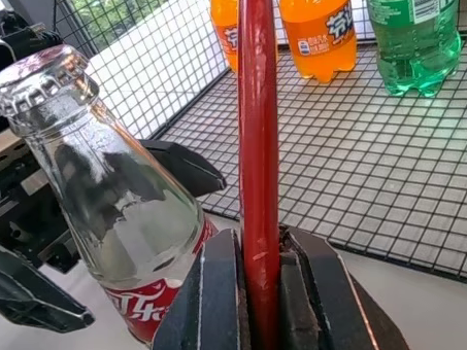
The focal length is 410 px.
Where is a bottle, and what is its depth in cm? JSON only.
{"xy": [140, 230], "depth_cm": 14.3}
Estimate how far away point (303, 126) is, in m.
0.353
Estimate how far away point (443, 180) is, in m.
0.254
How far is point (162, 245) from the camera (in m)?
0.146
